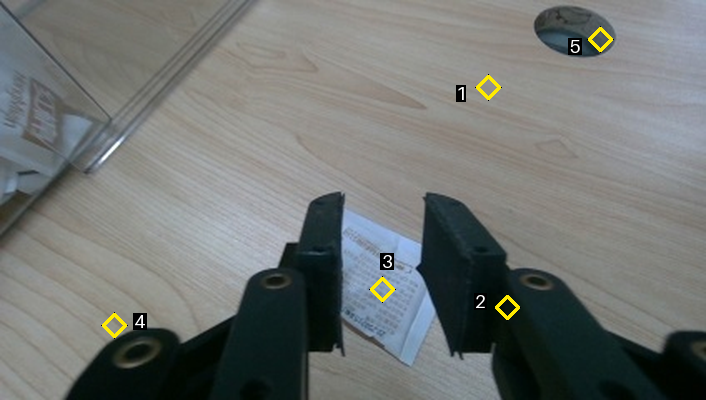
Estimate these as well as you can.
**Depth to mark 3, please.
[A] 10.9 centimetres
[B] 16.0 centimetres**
[B] 16.0 centimetres

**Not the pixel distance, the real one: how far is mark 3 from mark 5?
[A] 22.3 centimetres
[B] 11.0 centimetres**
[A] 22.3 centimetres

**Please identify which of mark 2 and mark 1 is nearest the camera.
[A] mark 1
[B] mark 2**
[B] mark 2

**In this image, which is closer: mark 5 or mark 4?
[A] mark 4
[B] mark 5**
[A] mark 4

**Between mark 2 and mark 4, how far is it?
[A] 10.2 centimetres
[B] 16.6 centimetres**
[B] 16.6 centimetres

